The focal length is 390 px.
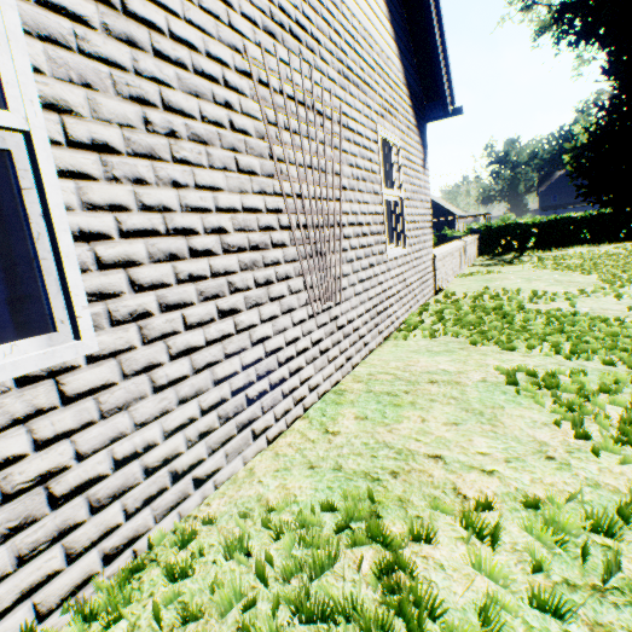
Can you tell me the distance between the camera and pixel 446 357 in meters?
3.85

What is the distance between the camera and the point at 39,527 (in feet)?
4.27

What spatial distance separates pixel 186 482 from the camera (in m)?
1.90

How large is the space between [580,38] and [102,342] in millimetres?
28668

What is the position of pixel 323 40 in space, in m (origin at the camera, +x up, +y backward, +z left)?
(2.39, -3.42, -0.06)

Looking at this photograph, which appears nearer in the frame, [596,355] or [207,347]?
[207,347]

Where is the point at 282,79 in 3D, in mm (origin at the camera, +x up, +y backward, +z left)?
(1659, -2743, 241)

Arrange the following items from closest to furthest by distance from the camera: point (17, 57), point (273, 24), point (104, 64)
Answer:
point (17, 57)
point (104, 64)
point (273, 24)

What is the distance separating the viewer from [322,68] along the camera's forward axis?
11.1ft

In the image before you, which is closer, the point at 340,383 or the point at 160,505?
the point at 160,505

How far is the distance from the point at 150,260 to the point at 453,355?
305 cm

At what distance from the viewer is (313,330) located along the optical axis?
10.3 feet

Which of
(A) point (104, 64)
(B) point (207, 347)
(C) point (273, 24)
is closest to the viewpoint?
(A) point (104, 64)

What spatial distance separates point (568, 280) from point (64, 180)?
342 inches

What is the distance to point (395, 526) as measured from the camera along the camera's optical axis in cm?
154

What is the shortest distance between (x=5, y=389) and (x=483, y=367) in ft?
10.8

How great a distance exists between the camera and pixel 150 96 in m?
1.77

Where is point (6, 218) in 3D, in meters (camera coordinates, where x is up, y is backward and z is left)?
(0.39, -1.53, 1.25)

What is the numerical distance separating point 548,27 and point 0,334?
112ft

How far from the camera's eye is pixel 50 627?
122cm

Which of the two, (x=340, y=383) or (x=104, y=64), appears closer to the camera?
(x=104, y=64)

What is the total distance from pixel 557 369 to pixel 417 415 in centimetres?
124

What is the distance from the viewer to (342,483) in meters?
1.91
